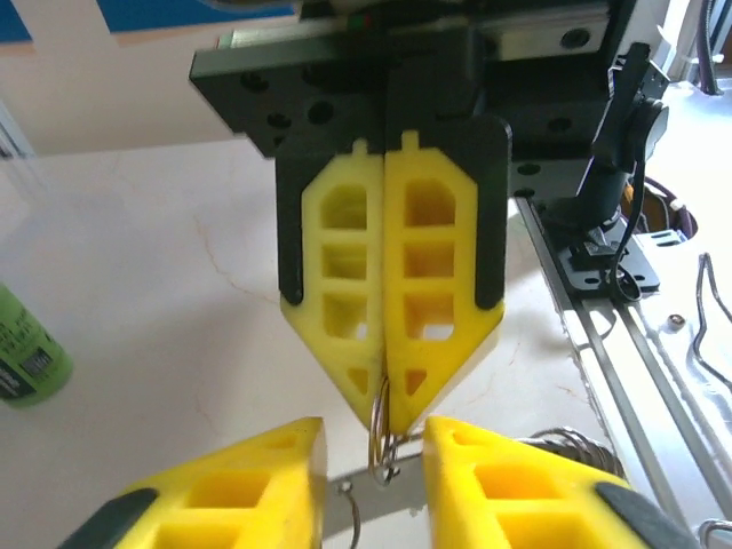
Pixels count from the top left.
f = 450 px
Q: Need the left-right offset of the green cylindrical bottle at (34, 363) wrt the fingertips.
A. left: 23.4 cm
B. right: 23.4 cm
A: A.
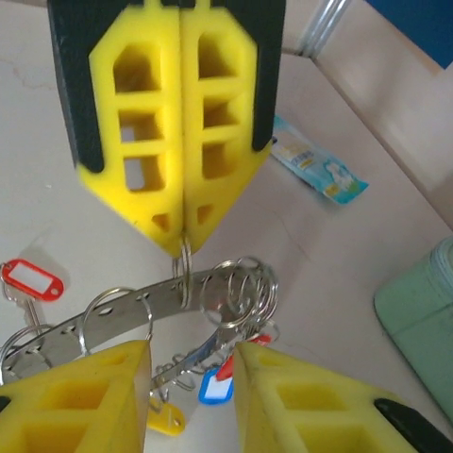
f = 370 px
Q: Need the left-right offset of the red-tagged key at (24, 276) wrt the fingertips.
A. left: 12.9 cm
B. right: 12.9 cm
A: A.
